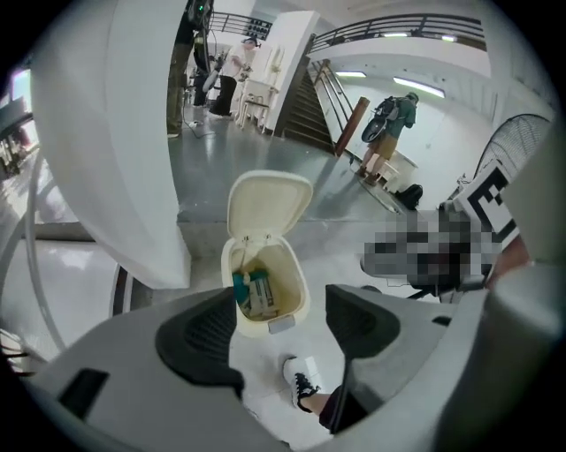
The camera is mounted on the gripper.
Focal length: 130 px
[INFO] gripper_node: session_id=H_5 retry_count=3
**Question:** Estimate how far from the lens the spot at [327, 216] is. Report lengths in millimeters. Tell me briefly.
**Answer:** About 822 millimetres from the camera.

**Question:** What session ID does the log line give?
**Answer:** H_5

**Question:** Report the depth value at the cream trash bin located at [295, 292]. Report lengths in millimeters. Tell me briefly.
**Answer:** I'd say 377 millimetres.

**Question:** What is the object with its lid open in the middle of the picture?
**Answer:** A cream trash bin

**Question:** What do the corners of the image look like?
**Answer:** Dark, with rounded vignetting

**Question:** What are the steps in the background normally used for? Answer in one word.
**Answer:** Climbing

